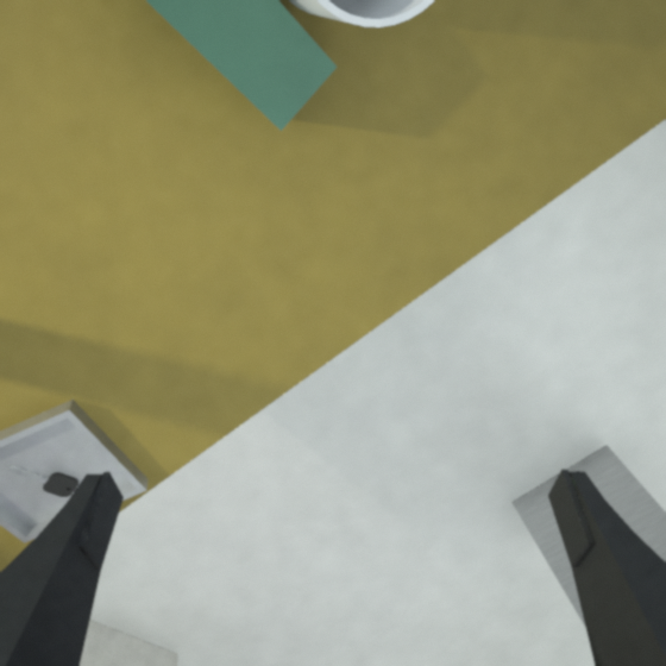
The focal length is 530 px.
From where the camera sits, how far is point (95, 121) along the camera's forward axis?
325 millimetres

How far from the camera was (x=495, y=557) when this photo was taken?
1.975 m

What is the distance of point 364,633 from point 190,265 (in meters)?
2.121

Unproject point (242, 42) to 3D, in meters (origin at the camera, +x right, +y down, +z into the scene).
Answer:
(-0.049, -0.156, 0.282)

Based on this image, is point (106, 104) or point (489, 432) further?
point (489, 432)

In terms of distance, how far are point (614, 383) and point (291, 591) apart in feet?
4.162

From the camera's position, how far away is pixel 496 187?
0.401 meters

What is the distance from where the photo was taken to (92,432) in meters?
0.436

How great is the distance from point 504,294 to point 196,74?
3.694 ft

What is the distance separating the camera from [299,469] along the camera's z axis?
151.6cm

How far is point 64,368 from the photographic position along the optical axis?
0.412 m

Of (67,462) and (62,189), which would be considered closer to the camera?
(62,189)

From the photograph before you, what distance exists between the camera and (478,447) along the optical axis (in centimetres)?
161.8

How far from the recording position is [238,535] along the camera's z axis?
1622 mm

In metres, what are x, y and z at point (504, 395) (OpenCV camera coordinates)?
(0.495, 0.180, 1.517)

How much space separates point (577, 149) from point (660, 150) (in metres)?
1.005

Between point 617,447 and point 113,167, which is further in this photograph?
point 617,447
